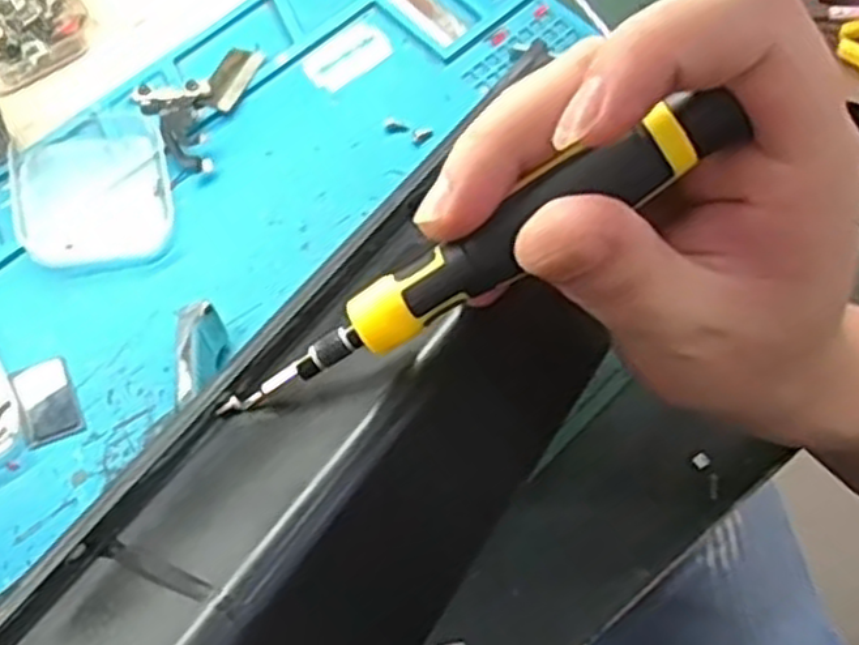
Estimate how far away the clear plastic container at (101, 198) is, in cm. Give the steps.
Edge pixels: (8, 186), (172, 187)
Physical span across the view ≈ 6.9 cm
Span in the image = √((172 − 8)² + (187 − 186)²) = 164 px
Focal length ≈ 900 px
Distance from the camera = focal length × physical span ÷ span in the image = 900 × 6.9 ÷ 164 = 37.9 cm
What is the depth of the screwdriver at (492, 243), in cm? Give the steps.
Edge pixels: (218, 412), (740, 104)
Physical span across the view ≈ 14.2 cm
Span in the image = √((740 − 218)² + (412 − 104)²) = 606 px
Distance from the camera = focal length × physical span ÷ span in the image = 900 × 14.2 ÷ 606 = 21.1 cm
